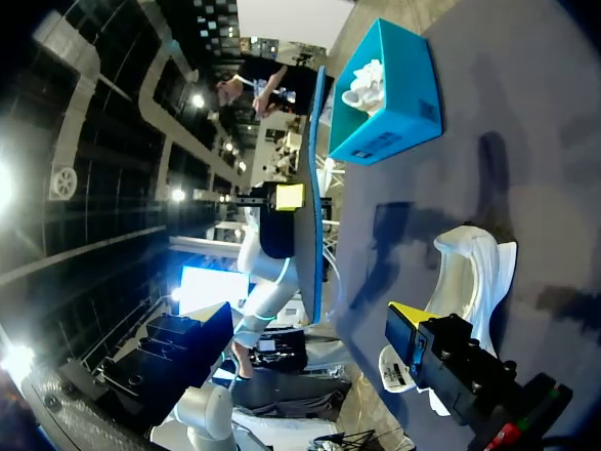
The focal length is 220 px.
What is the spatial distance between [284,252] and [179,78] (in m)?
6.961

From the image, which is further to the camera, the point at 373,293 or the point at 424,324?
the point at 373,293

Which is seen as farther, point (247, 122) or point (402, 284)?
point (247, 122)

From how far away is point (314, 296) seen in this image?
15.9cm

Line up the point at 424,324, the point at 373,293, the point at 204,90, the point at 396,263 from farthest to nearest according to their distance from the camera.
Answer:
1. the point at 204,90
2. the point at 373,293
3. the point at 396,263
4. the point at 424,324

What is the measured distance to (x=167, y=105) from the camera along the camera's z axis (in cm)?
443.3

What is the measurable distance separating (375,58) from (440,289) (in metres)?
0.597

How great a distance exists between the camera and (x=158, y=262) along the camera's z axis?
17.027 feet

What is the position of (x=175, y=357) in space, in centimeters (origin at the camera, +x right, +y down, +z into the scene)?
(-4.2, 4.3, 5.3)

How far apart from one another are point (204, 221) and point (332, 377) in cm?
639.5

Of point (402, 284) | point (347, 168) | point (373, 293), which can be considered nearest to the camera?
point (402, 284)

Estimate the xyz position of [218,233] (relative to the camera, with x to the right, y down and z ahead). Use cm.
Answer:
(-268.7, 24.7, 671.5)

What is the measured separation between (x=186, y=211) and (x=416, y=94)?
721.0 cm

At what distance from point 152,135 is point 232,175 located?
10.970ft

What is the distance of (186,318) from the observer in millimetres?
72

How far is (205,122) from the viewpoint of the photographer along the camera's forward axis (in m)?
6.411

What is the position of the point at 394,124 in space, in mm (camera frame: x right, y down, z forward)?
(179, -195, 353)

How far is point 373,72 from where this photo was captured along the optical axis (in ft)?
1.421

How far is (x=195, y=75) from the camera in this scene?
5037 mm

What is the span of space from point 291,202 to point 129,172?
5603 millimetres

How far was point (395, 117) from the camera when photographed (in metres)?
0.326

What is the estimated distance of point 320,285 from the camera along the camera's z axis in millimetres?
158

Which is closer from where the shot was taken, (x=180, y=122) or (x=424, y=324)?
(x=424, y=324)
